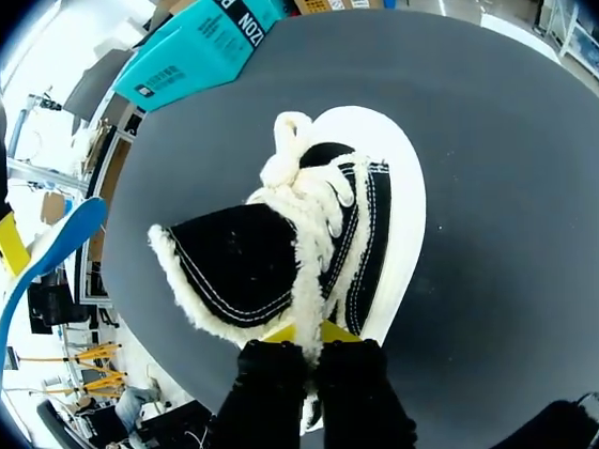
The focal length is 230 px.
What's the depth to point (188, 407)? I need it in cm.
Estimated at 89.8 centimetres.
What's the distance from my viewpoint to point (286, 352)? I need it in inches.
2.8 inches or so.
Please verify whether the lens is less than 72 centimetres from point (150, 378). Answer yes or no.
No
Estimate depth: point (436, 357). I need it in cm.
13.9 centimetres or so.
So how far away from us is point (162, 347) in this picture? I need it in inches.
Looks like 10.5 inches.
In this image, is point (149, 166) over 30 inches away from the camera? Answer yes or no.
No
